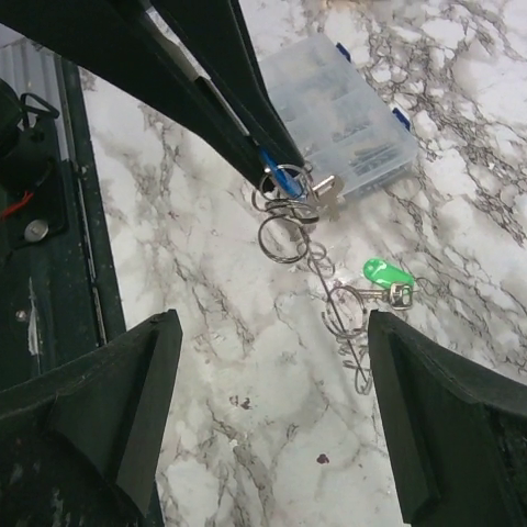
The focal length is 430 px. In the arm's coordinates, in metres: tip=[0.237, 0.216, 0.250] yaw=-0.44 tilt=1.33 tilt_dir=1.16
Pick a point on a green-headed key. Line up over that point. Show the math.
Green-headed key: pixel (387, 273)
Spot straight below the gripper: (326, 414)
Offset right in the image ≈ 0.063 m
Offset up in the image ≈ 0.122 m
Image right, in the arm's axes = (cos(yaw), sin(yaw)) = (cos(-0.44), sin(-0.44)) = (0.905, -0.426)
Image up, in the arm's axes = (-sin(yaw), cos(yaw)) = (0.426, 0.905)
Move = offset right · image right + offset up · image up = 0.063 · (0.905, -0.426) + 0.122 · (0.426, 0.905) = (0.109, 0.084) m
Goal = tip + move = (0.237, 0.216) + (0.109, 0.084) = (0.346, 0.300) m
Length of the move = √(0.109² + 0.084²) = 0.138 m
Lined up before the move (within 0.02 m)? 0.138 ≥ 0.02, so no
